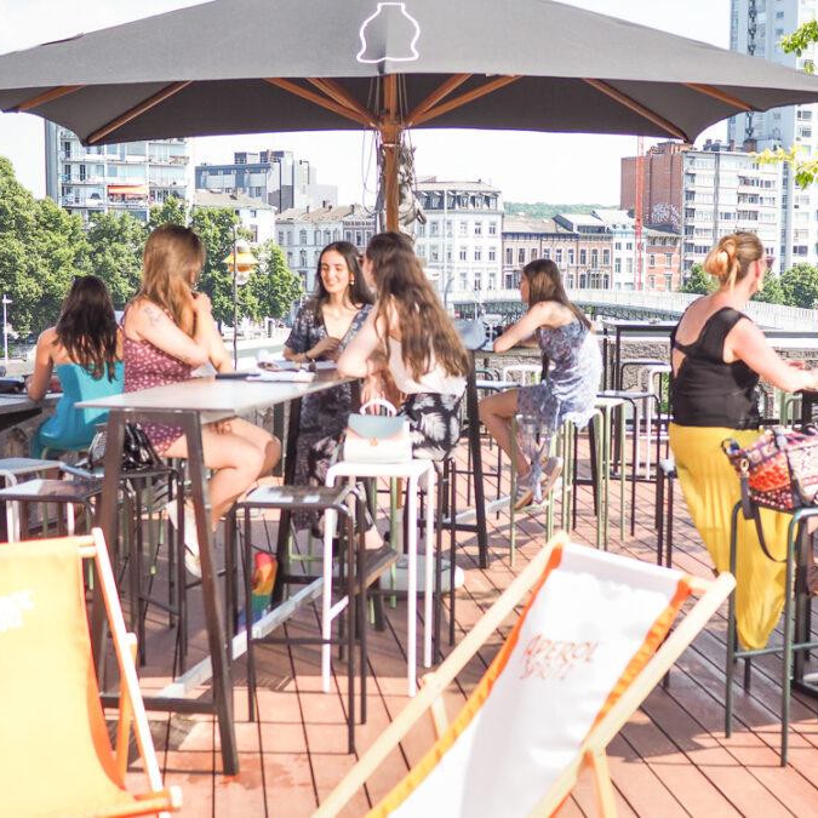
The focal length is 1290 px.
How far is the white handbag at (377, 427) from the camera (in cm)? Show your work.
Edge pixels: (342, 442), (412, 442)
Real size ≈ 21.7 cm
Apparent size = 412 - 342 = 70 px
Depth = focal length × real size / apparent size = 1290 × 21.7 / 70 = 399.9 cm
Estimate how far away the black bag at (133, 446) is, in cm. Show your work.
Edge pixels: (86, 458), (160, 458)
Real size ≈ 26.2 cm
Apparent size = 160 - 86 = 74 px
Depth = focal length × real size / apparent size = 1290 × 26.2 / 74 = 456.7 cm
